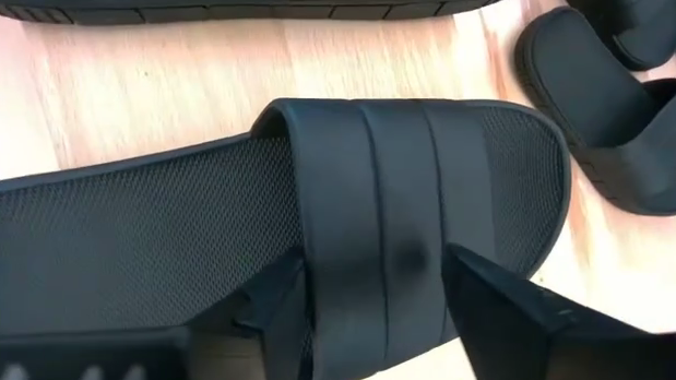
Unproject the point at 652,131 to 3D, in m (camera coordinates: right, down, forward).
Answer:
(0.286, -0.053, 0.313)

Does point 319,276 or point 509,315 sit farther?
point 319,276

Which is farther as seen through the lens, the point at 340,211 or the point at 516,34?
the point at 516,34

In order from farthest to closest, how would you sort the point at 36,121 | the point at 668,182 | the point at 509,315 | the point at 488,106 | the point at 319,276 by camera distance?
the point at 668,182, the point at 36,121, the point at 488,106, the point at 319,276, the point at 509,315

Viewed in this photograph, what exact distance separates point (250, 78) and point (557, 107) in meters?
0.287

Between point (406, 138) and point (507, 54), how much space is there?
306 millimetres

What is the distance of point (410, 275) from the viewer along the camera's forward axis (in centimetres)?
11.1

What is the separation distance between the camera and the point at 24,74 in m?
0.278

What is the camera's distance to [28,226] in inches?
4.87

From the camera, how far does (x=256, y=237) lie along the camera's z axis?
136mm

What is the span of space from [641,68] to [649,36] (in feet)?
0.108

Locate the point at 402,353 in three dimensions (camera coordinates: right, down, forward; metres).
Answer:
(0.022, 0.055, 0.117)

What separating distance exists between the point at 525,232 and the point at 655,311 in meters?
0.356

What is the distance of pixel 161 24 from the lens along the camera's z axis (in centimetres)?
29.5

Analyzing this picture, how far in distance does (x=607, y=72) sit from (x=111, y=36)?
450 mm

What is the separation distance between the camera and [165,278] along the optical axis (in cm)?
13.2

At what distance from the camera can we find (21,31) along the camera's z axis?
0.914 feet

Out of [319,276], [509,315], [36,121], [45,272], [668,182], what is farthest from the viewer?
[668,182]

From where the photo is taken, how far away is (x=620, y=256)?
37.0cm

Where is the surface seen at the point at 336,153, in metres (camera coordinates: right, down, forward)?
(0.000, -0.010, 0.100)

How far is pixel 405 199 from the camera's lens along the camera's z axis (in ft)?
0.358

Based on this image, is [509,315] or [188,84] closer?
[509,315]

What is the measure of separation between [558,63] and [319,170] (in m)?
0.335
